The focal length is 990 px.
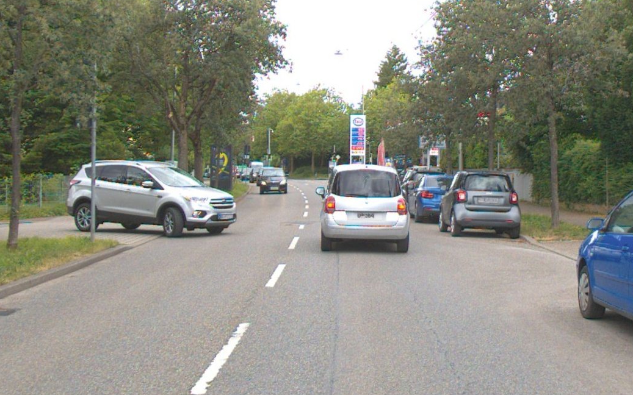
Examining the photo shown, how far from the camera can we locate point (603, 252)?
9.99m

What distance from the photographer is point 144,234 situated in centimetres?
2332

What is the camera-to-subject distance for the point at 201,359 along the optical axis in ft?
26.4

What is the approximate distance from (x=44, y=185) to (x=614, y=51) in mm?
18354

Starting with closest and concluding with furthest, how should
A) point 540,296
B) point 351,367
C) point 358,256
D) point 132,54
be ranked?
1. point 351,367
2. point 540,296
3. point 358,256
4. point 132,54

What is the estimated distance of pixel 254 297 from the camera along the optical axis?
1185cm

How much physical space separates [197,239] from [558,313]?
12.4 metres

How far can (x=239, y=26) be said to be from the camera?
130 ft

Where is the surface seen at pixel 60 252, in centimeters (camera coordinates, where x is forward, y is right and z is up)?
(1718, -432, -89)

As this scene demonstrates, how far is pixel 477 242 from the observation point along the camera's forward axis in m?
20.8

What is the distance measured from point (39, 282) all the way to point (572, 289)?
7.28 metres

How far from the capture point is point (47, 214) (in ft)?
106

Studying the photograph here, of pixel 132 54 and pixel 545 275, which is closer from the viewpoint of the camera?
pixel 545 275

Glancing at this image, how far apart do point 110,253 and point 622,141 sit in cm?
1628

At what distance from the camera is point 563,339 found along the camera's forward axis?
29.3 feet

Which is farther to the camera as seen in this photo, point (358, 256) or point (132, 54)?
point (132, 54)

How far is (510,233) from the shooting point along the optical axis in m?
24.4

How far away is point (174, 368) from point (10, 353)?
1.74 m

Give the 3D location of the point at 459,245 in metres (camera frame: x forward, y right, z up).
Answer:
(19.89, 2.90, -0.94)

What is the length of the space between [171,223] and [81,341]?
47.7 ft

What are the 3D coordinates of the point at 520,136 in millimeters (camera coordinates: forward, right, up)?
(33995, 7128, 2047)

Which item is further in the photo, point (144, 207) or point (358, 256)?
point (144, 207)

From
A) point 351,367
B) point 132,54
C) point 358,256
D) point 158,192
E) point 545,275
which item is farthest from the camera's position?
point 132,54
